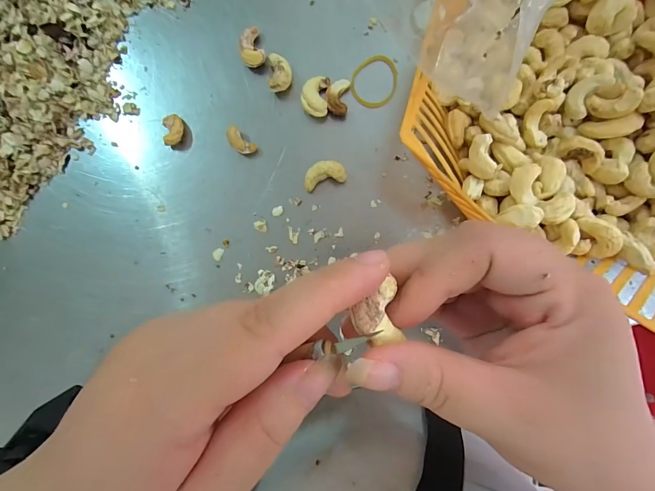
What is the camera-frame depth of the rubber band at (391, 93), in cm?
22.5
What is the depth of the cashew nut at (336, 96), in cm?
22.5
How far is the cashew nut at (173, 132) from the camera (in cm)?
22.9
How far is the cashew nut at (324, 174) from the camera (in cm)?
22.1
